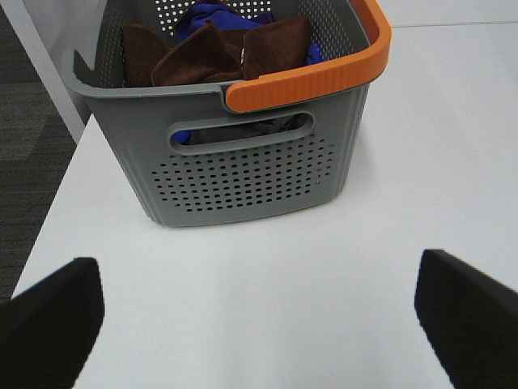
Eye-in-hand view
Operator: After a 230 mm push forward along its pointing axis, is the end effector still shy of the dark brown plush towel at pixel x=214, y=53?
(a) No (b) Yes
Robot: (b)
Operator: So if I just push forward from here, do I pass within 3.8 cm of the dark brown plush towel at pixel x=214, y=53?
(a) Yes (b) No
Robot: (b)
